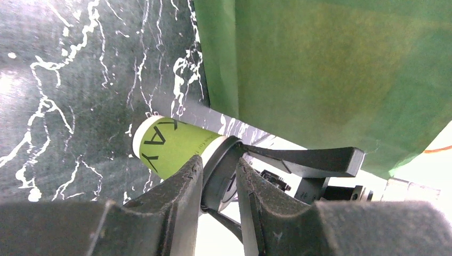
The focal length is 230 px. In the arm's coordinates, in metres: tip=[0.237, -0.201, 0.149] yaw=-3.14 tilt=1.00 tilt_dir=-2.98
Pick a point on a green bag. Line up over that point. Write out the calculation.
Green bag: at (328, 70)
Spot straight below the gripper: (92, 93)
Error right in the picture ≈ 0.143 m
Error up in the picture ≈ 0.009 m
Picture right, in the arm's axes = (cos(yaw), sin(yaw)) = (cos(-3.14), sin(-3.14)) = (-1.000, -0.002)
Picture up, in the arm's axes = (-sin(yaw), cos(yaw)) = (0.002, -1.000)
Move = error right * picture right + error up * picture up = 0.143 * (-1.000, -0.002) + 0.009 * (0.002, -1.000) = (-0.143, -0.009) m
Target = tip + move = (0.237, -0.201) + (-0.143, -0.009) = (0.094, -0.210) m
Distance to move = sqrt((-0.143)^2 + (-0.009)^2) = 0.143 m
Lined up before the move (within 0.02 m)? 0.143 >= 0.02, so no
